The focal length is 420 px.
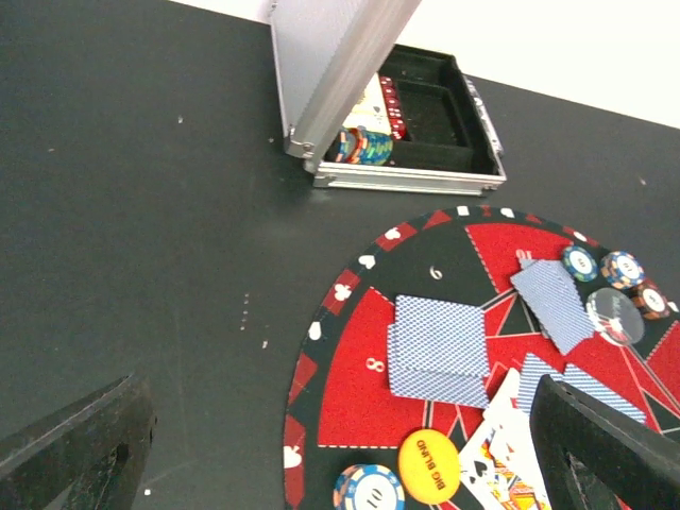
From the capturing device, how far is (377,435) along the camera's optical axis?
0.300 metres

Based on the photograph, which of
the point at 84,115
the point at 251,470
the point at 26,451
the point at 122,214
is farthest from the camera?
the point at 84,115

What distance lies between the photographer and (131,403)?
0.085m

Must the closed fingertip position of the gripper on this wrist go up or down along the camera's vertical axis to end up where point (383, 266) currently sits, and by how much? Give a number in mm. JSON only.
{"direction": "up", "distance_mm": 26}

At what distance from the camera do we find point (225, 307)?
1.025 feet

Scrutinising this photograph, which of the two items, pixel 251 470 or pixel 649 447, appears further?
pixel 251 470

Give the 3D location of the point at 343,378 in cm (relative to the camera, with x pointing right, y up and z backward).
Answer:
(0.2, -9.1, -31.3)

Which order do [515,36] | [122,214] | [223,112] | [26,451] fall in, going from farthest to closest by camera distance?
1. [515,36]
2. [223,112]
3. [122,214]
4. [26,451]

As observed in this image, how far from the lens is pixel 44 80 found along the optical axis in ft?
1.185

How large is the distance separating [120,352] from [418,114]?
38.5 cm

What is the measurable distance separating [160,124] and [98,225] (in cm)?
11.6

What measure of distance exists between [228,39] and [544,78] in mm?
428

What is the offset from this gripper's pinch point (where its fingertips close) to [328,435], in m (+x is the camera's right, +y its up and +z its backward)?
(-0.010, -0.091, -0.194)

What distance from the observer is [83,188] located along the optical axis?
1.063 ft

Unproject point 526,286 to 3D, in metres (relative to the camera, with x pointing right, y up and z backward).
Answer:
(0.180, -0.028, -0.405)

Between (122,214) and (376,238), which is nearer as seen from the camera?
(122,214)

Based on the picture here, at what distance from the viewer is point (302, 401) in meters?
0.296

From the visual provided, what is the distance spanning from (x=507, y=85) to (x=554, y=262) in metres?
0.291

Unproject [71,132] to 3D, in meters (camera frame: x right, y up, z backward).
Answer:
(-0.226, 0.105, -0.345)

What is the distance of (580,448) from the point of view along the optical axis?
0.076 metres

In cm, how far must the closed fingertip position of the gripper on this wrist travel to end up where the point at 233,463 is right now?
20.9

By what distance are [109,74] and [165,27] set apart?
0.095 m

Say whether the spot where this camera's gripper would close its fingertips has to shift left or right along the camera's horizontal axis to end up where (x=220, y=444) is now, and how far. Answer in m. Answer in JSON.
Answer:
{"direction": "left", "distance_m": 0.079}

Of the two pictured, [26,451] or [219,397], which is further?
[219,397]

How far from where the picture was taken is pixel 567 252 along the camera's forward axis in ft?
1.445

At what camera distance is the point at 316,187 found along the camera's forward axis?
394 millimetres
